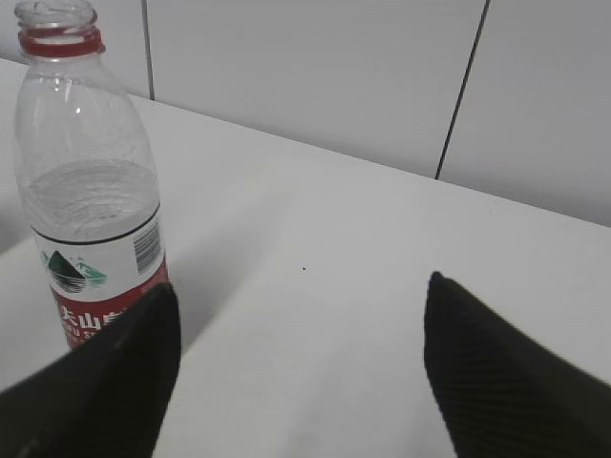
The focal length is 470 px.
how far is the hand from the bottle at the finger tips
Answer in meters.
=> 0.142 metres
